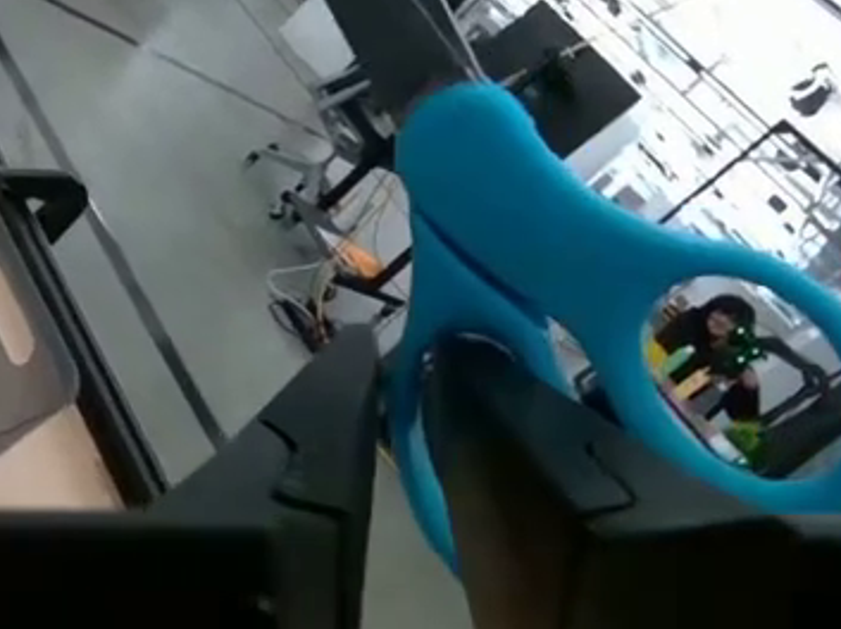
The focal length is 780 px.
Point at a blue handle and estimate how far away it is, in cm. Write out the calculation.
Position in the image: (532, 253)
Endpoints: (406, 333), (804, 276)
Apparent size = sqrt((804 - 406)^2 + (333 - 276)^2) = 402 px
Physical size: about 4.8 cm
Distance from the camera = focal length * physical size / apparent size = 780 * 4.8 / 402 = 9.3 cm
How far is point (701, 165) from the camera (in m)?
4.39
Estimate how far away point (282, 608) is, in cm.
3.8
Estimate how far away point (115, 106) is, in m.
3.19
